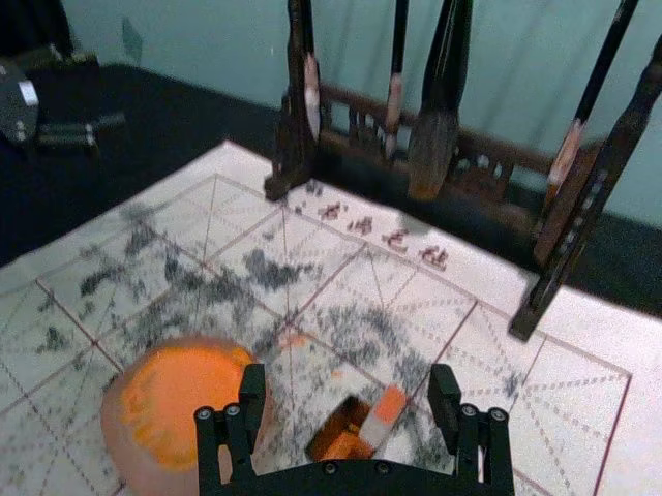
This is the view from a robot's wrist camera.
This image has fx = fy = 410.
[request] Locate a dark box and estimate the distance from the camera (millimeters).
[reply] (331,424), 205 millimeters
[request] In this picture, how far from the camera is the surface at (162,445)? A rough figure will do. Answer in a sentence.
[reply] The distance between the camera and the surface at (162,445) comes out to 222 millimeters.
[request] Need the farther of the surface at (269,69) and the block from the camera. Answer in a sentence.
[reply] Comparing how far the surface at (269,69) and the block are from the camera, the farther is the surface at (269,69).
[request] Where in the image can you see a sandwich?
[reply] I can't see the sandwich here.
